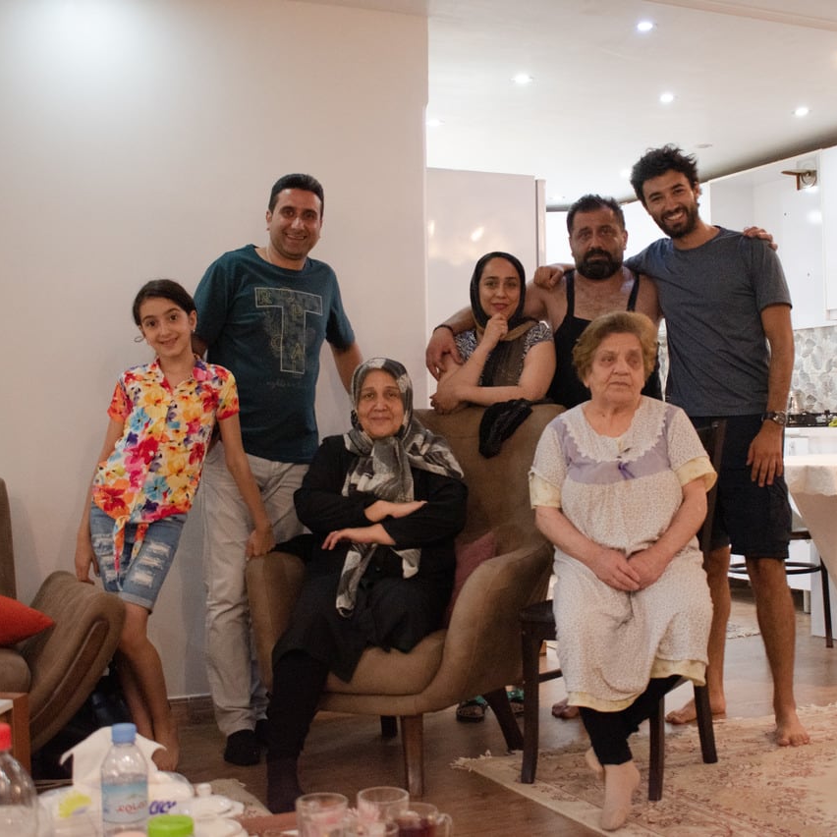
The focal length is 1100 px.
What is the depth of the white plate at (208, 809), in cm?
167.5
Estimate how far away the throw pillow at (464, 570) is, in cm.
305.7
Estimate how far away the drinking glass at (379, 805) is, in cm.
153.3
